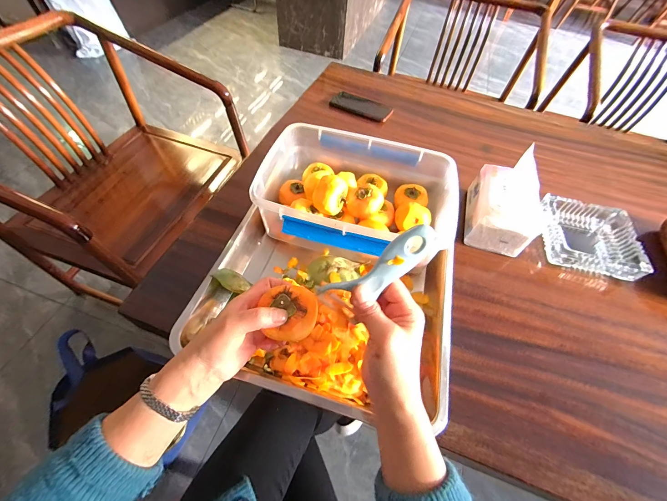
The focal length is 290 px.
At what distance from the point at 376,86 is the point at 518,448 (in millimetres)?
887

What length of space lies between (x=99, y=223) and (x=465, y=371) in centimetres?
106.6

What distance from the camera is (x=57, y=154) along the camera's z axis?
0.91 meters

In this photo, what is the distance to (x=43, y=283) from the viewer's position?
4.132ft

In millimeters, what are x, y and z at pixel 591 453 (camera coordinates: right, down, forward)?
(330, 259, 367)

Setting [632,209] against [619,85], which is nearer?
[632,209]

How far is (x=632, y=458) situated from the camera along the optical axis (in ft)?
1.21

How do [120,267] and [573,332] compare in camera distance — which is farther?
[120,267]

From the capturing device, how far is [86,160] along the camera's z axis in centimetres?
98.4

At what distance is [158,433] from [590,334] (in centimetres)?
60.2

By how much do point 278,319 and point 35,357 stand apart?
4.668 ft

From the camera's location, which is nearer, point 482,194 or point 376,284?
point 376,284

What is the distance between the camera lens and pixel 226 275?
0.41m

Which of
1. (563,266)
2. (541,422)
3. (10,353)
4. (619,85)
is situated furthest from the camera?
(619,85)

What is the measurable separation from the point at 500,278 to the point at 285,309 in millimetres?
405

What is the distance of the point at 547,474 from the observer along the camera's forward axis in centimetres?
34.8

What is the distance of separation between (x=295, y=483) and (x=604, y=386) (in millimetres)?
507

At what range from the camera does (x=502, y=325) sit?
44.8 cm

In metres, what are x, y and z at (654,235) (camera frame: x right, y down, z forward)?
(0.659, -0.030, 0.589)

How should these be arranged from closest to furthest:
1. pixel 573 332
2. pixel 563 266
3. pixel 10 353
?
pixel 573 332, pixel 563 266, pixel 10 353

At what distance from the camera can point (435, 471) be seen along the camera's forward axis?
0.802 ft

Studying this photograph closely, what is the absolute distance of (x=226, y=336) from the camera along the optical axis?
0.27m

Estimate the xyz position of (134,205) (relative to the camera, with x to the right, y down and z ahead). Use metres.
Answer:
(-0.660, -0.150, 0.952)
